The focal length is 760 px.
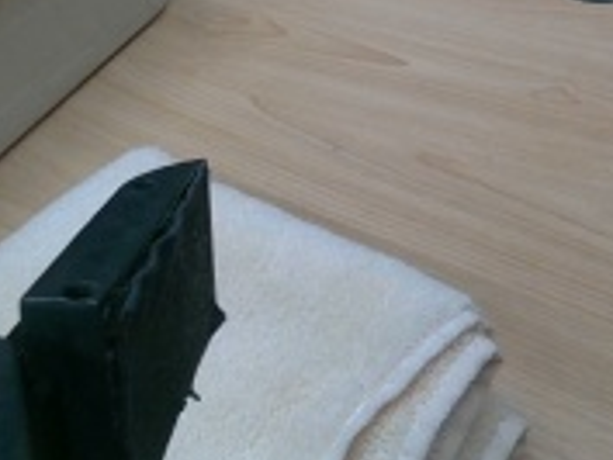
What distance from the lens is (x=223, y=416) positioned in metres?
0.20

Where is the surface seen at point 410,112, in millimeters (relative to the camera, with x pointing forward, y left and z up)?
(330, -47, 52)

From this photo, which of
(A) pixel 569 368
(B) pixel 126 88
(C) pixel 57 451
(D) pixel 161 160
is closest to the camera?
(C) pixel 57 451

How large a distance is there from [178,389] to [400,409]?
110 mm

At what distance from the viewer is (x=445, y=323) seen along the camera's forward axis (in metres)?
0.20

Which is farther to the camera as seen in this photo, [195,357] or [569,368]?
[569,368]

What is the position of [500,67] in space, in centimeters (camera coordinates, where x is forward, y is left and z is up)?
(33.8, -9.0, 7.5)

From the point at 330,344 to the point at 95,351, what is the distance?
138 millimetres

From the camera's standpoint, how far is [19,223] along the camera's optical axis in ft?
1.09

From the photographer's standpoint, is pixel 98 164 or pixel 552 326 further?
pixel 98 164

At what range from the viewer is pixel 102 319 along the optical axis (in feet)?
0.23

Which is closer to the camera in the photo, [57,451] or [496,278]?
[57,451]

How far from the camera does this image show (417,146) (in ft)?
1.03

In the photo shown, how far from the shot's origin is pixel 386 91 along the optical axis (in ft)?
1.12

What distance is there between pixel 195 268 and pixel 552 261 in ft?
0.66

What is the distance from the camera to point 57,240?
9.42 inches

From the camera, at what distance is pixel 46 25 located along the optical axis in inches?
13.76

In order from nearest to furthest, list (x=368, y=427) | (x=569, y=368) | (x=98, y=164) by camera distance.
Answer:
(x=368, y=427) → (x=569, y=368) → (x=98, y=164)

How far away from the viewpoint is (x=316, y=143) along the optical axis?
32.8cm

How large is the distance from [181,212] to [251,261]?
135 mm

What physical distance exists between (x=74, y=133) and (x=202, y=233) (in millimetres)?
287

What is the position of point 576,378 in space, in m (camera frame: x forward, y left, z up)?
(0.236, -0.086, -0.047)

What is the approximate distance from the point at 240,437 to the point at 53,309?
139mm
